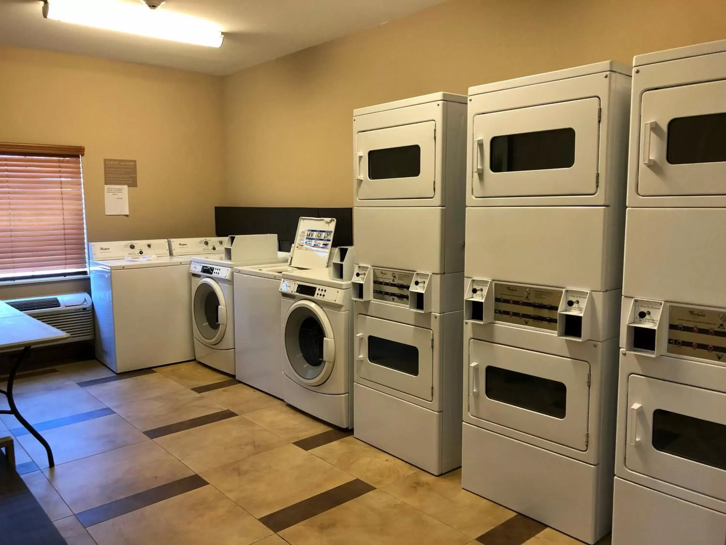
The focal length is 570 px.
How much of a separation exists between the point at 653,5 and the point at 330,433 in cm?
280

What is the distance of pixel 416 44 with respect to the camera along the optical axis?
376 cm

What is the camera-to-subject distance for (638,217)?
6.63 feet

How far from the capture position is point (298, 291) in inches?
141

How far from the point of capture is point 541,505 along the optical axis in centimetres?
241

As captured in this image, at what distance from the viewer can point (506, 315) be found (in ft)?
8.13

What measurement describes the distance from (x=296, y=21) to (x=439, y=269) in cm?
227

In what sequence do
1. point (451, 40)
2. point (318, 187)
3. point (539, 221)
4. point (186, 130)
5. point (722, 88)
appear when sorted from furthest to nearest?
point (186, 130) > point (318, 187) > point (451, 40) > point (539, 221) > point (722, 88)

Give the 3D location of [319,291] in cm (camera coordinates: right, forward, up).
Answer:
(-26, 342, -12)

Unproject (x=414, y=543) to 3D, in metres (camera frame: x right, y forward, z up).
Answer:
(0.21, 2.31, -1.11)

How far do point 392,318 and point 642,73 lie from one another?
5.31 ft

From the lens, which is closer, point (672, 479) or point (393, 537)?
point (672, 479)

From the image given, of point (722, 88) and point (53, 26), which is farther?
point (53, 26)

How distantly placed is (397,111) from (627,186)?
48.3 inches

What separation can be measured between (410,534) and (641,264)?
1.42 meters

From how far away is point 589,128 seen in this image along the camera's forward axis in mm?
2123

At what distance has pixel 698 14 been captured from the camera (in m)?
2.48

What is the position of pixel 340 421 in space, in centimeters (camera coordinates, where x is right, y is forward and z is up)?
(-13, 340, -90)

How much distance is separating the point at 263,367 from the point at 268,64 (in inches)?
109

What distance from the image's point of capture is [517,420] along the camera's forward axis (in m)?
2.46

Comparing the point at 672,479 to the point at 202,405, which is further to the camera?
the point at 202,405

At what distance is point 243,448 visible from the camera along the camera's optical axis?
320cm

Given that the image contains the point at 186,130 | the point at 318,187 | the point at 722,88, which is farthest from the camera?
the point at 186,130
